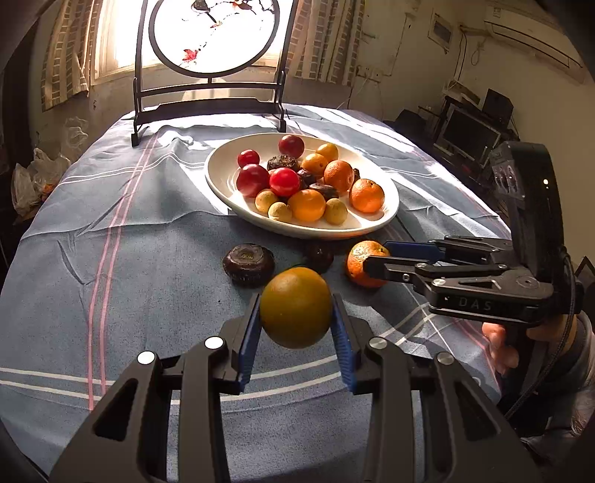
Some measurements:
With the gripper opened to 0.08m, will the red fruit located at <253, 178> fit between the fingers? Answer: yes
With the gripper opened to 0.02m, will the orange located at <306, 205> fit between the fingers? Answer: no
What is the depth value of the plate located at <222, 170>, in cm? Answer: 27.7cm
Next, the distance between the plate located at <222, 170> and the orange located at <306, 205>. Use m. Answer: 0.131m
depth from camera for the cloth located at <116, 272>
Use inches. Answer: 6.4in
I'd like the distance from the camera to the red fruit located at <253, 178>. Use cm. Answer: 24.1cm
